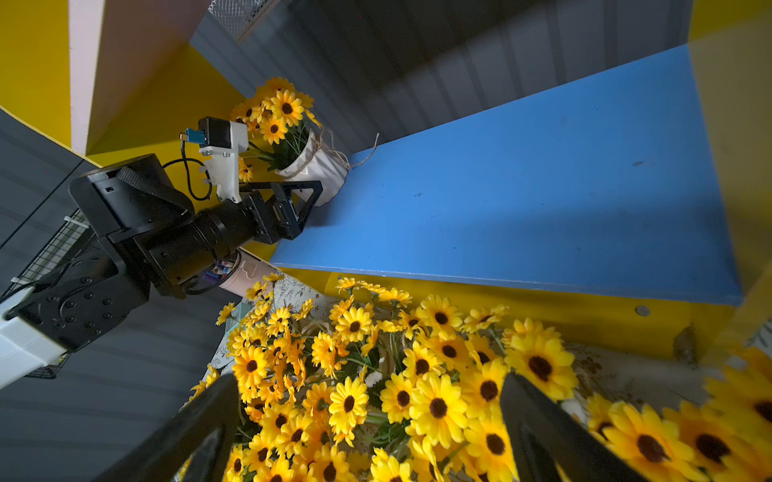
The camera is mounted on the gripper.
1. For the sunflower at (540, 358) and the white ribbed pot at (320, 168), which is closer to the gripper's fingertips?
The sunflower
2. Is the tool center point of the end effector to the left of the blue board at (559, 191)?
Yes
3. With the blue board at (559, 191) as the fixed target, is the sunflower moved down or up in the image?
Up
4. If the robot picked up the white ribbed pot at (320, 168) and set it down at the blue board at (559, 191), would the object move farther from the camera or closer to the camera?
Closer
